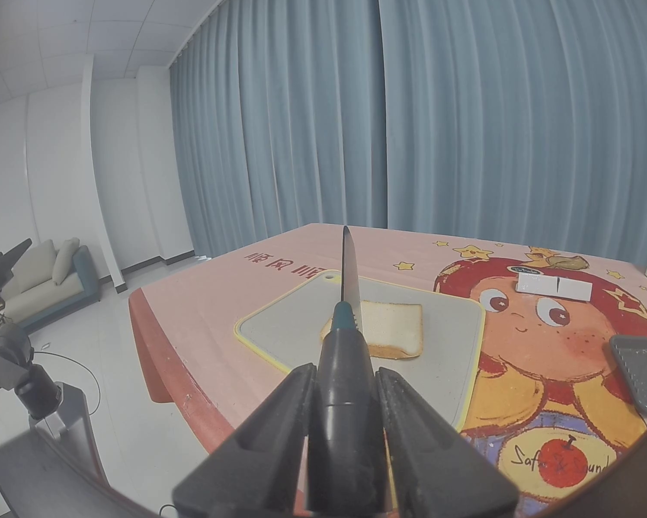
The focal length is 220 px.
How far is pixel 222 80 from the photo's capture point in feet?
5.25

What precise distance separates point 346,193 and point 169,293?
3.334 ft

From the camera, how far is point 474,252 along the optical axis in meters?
0.40

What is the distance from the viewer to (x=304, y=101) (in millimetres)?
1208

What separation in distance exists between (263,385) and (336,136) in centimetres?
124.8

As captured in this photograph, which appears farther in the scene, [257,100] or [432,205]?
[257,100]

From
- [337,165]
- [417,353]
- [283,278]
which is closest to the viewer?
[417,353]

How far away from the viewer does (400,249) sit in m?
0.46

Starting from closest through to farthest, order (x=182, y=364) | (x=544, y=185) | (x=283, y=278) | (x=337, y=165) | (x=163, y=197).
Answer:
(x=182, y=364), (x=283, y=278), (x=544, y=185), (x=337, y=165), (x=163, y=197)

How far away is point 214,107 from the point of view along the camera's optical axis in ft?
5.88

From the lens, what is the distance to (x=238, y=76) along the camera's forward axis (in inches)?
57.48

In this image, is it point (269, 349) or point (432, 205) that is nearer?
point (269, 349)

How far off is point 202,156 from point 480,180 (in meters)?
2.55

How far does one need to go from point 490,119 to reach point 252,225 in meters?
1.82

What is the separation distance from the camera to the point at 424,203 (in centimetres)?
96.9

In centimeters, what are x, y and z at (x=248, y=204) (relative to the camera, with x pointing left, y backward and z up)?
(65.5, -187.6, 46.1)

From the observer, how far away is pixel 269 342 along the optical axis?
232mm

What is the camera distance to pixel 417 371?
0.17 metres

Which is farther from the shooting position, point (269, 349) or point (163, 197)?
point (163, 197)

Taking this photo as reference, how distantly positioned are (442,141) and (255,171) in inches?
53.84

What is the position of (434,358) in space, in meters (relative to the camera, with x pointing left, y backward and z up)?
(-0.098, -0.179, -0.092)

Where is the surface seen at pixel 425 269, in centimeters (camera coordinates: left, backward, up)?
(-17.1, -35.5, -1.9)

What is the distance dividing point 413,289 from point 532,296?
174 millimetres
